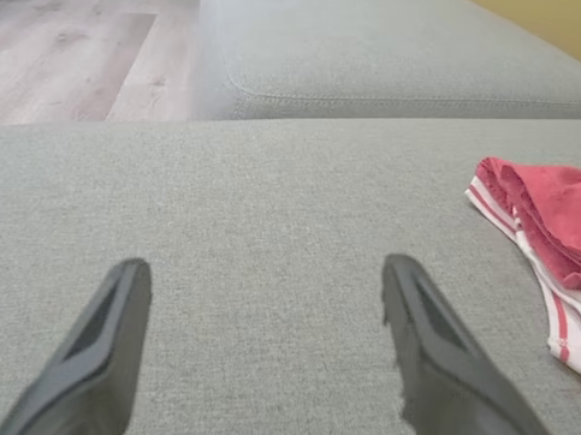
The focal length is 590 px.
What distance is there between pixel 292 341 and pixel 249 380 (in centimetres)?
3.0

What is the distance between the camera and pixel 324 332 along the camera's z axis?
281 millimetres

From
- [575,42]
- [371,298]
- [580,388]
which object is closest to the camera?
[580,388]

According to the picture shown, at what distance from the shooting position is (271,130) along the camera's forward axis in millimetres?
505

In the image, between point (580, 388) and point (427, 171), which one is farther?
point (427, 171)

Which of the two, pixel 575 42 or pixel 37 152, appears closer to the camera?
pixel 37 152

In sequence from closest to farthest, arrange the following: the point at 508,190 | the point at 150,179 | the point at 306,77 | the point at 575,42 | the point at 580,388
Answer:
the point at 580,388 < the point at 508,190 < the point at 150,179 < the point at 306,77 < the point at 575,42

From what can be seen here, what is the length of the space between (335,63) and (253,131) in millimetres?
288

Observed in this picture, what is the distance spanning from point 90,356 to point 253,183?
327mm

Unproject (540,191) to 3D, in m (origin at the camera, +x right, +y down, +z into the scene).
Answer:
(0.138, -0.014, 0.331)

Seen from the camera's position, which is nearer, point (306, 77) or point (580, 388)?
point (580, 388)

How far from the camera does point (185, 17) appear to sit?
7.919 ft

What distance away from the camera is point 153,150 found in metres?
0.455

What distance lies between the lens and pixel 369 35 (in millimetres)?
835

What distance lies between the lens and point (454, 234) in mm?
355

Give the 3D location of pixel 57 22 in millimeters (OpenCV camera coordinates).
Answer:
(-915, -768, 2261)

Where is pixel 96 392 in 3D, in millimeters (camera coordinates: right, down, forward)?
(-26, 23, 76)

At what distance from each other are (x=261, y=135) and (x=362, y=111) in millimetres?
260

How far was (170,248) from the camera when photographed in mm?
332

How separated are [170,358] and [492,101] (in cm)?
60.4

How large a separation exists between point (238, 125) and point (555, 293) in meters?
0.307

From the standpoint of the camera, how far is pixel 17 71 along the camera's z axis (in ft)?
5.674

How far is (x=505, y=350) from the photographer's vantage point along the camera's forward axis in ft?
0.918
